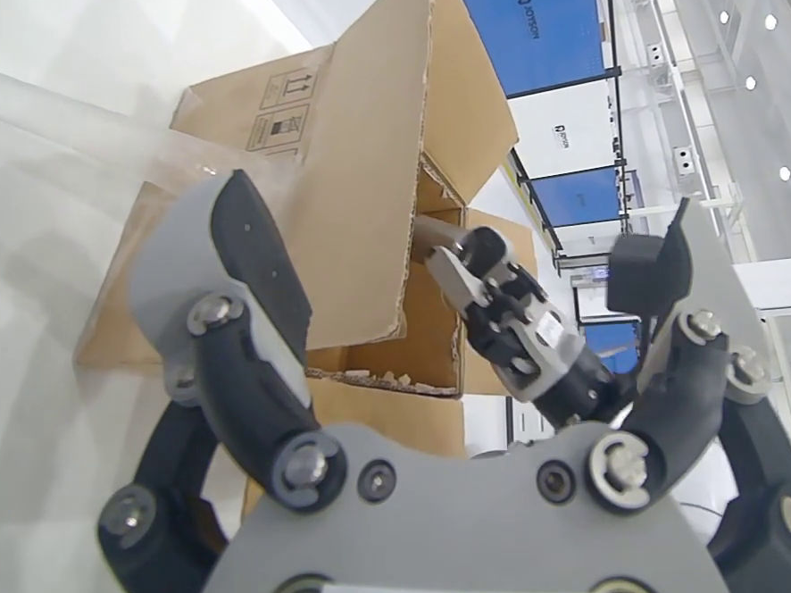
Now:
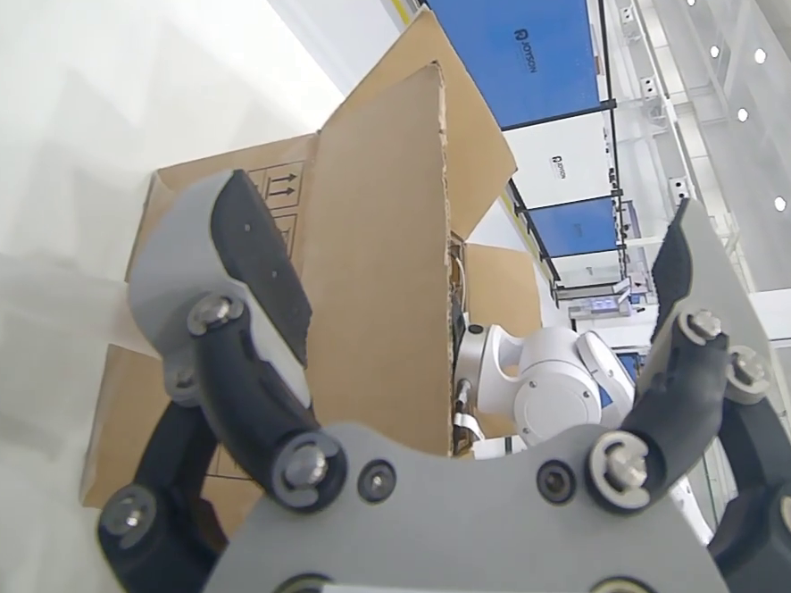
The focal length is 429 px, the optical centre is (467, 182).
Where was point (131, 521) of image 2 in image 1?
on the gripper
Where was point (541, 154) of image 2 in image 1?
[544, 123]
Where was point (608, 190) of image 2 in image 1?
[611, 160]
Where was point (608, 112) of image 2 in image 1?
[613, 79]
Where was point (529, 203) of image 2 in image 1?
[532, 172]
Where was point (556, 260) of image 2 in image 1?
[558, 229]
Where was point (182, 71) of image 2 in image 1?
[138, 36]
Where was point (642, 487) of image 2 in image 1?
on the gripper
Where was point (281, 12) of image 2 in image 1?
out of view
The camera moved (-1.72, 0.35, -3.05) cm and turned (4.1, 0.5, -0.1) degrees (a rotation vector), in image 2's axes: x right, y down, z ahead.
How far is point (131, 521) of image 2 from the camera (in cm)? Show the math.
Match in image 1: it moves with the camera, so can't triangulate
Depth ≈ 6.2 cm
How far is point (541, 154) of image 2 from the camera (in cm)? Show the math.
Match in image 1: (544, 123)
Lens distortion: small
Corrected for the turn = (544, 123) rotated by (-4.1, -0.5, 0.1) degrees = (540, 154)
Disparity in x = 540 − 541 = -1 px, too small to triangulate
Depth ≈ 357.6 cm
